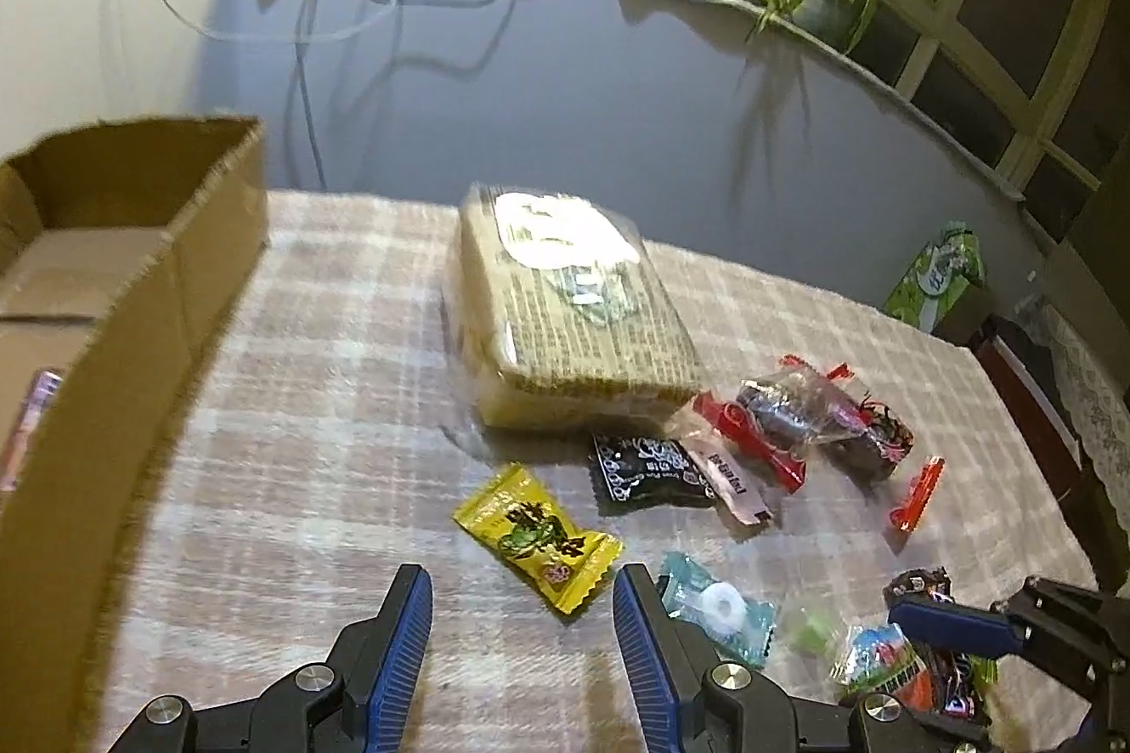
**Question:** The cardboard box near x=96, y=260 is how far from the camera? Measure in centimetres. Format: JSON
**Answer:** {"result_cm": 18.3}

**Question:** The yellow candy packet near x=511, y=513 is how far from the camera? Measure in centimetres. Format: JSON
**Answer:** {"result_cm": 16.1}

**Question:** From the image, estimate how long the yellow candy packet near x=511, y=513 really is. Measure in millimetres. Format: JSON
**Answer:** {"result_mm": 46}

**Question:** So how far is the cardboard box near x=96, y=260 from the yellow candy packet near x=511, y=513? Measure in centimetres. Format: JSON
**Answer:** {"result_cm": 23.7}

